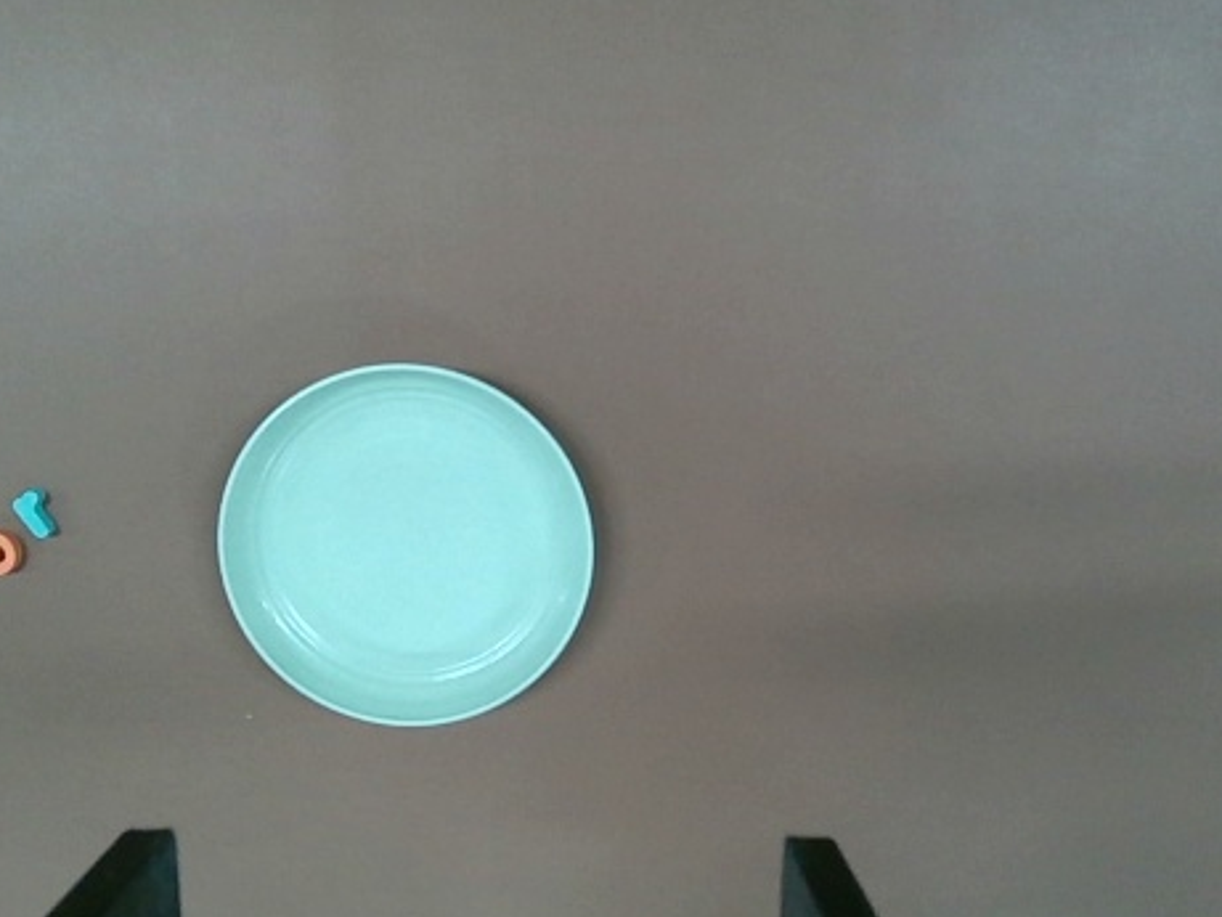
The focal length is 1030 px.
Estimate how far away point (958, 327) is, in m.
0.537
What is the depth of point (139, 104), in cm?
52.1
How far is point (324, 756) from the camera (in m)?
0.596
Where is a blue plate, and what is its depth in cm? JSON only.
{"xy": [406, 523], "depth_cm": 56.0}
